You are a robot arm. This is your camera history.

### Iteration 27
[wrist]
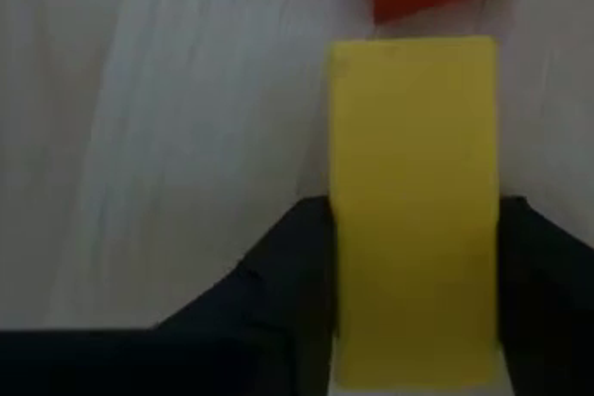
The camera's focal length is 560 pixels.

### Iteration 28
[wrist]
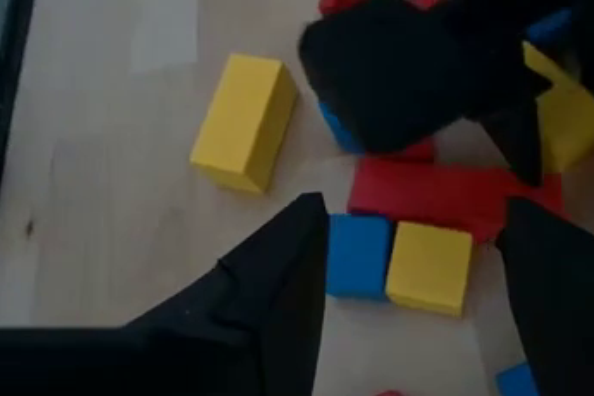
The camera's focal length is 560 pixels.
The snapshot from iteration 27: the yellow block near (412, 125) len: 5.4 cm
